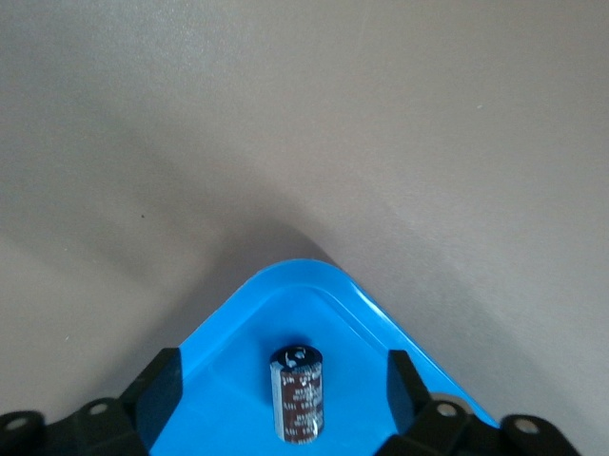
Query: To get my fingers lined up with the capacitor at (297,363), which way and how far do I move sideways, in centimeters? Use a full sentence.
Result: The side offset from the fingertips to the capacitor works out to 0.5 centimeters to the right.
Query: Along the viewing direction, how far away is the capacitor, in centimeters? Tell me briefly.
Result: The capacitor lies at roughly 20.3 centimeters from the camera.
